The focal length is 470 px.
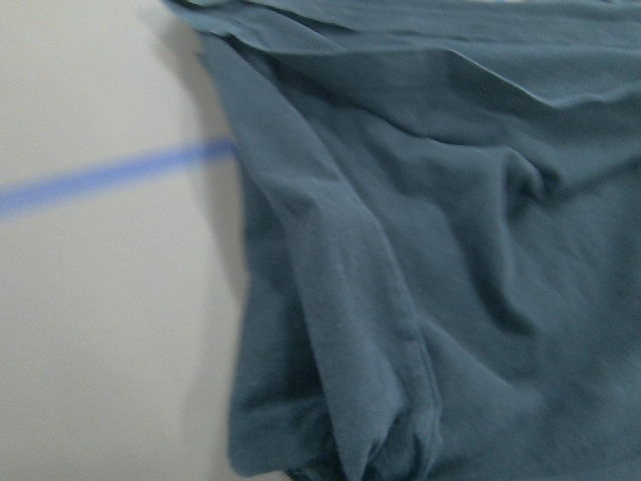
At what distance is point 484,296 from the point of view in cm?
23.8

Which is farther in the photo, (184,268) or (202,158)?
(202,158)

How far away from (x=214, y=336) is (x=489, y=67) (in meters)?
0.23

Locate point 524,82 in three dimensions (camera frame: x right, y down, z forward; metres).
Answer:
(0.132, -0.104, 0.301)

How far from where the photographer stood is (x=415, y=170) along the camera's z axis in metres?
0.26

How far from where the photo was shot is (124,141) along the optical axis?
0.821ft

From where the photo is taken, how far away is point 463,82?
28.8 cm

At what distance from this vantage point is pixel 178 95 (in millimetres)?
268

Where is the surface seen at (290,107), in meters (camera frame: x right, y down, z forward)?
(-0.016, -0.074, 0.255)

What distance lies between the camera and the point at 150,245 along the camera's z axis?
8.98 inches

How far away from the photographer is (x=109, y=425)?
7.61 inches

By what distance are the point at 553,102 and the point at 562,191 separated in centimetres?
6.1

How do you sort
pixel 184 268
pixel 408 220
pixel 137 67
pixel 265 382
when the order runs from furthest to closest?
pixel 137 67, pixel 408 220, pixel 184 268, pixel 265 382

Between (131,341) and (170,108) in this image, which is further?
(170,108)

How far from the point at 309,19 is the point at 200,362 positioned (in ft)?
0.71

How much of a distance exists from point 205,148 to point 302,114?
58 millimetres

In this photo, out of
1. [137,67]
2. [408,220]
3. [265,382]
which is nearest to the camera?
[265,382]

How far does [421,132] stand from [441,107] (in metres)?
0.02

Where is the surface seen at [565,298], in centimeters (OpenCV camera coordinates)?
(12.9, 2.9, 24.7)

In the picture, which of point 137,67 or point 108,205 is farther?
point 137,67

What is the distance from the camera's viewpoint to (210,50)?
27.1 centimetres

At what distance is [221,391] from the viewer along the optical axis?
204 millimetres

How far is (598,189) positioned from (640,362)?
106mm
